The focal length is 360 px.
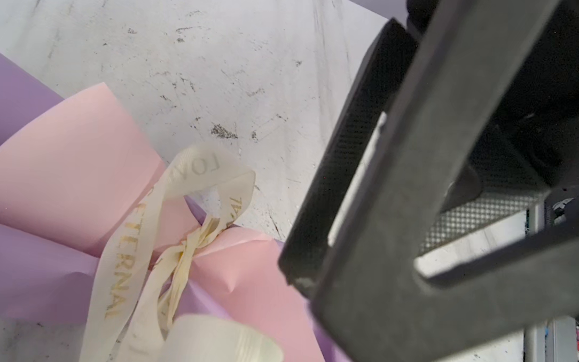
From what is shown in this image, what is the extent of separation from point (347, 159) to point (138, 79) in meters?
0.34

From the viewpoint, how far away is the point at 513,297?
52mm

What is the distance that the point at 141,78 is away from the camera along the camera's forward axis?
1.245 feet

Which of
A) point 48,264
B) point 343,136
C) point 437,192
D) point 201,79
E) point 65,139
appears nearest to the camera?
point 437,192

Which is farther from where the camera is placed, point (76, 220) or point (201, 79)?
point (201, 79)

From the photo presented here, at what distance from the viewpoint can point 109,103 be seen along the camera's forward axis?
0.674 ft

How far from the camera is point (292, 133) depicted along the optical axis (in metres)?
0.39

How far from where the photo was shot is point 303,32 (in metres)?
0.51

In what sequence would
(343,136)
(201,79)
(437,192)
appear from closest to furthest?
(437,192)
(343,136)
(201,79)

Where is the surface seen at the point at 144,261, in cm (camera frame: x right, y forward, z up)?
(-7.6, 18.0, -3.9)

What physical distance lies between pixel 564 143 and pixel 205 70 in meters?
0.37

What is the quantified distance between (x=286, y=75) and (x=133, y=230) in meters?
0.31

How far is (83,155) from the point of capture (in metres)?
0.19

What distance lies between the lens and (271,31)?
488 millimetres

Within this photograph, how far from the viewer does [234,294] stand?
0.711ft

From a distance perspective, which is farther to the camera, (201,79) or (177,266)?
(201,79)

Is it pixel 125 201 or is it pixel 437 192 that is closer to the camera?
pixel 437 192

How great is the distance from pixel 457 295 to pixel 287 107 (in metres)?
0.37

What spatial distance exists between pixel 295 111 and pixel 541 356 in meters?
0.31

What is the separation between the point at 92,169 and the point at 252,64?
0.28m

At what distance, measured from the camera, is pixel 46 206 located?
0.622 ft

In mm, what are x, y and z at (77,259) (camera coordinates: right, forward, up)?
(-107, 172, -37)

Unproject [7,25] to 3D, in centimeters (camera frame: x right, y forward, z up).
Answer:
(-30.1, 37.2, 15.4)
